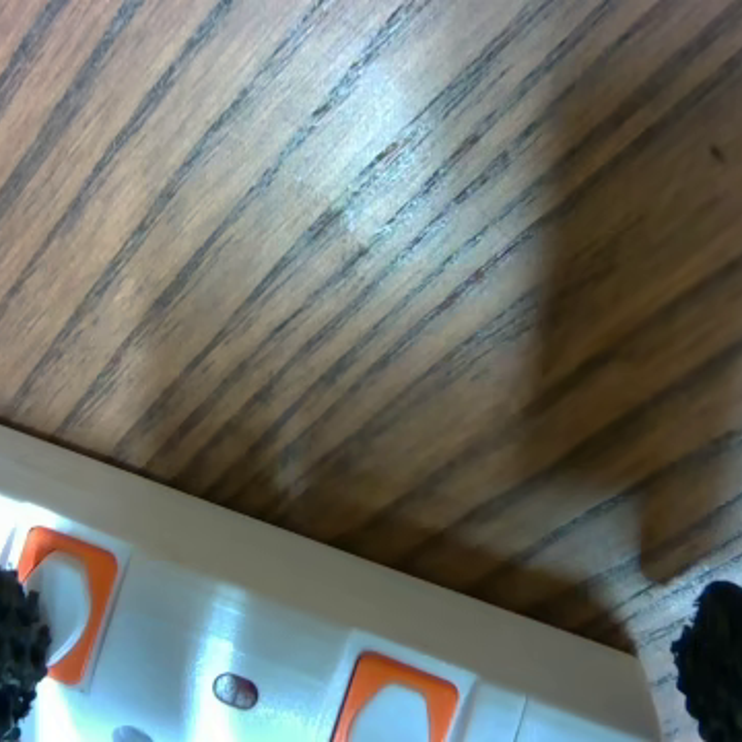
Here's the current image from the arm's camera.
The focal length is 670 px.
tip-to-white elongated power strip offset: 0.019 metres left, then 0.003 metres down, then 0.000 metres back
